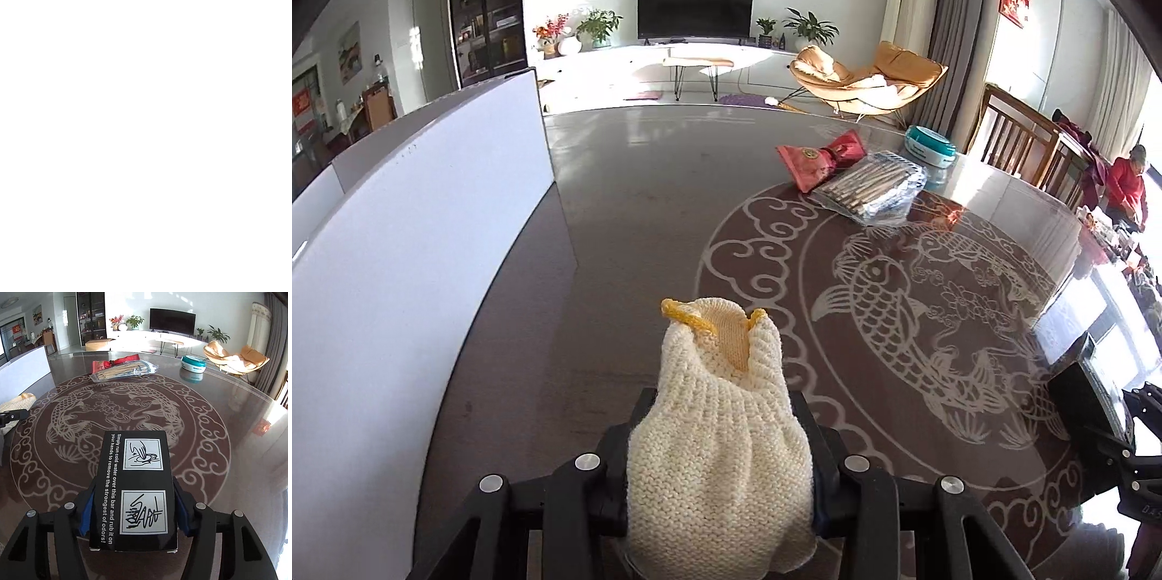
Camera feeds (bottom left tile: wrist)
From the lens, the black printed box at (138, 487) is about 8.7 centimetres away.
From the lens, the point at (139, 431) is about 11.9 centimetres away.
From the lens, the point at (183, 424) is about 18.5 centimetres away.
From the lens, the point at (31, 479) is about 11.3 centimetres away.
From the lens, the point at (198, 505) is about 7.1 centimetres away.
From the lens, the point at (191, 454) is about 15.2 centimetres away.
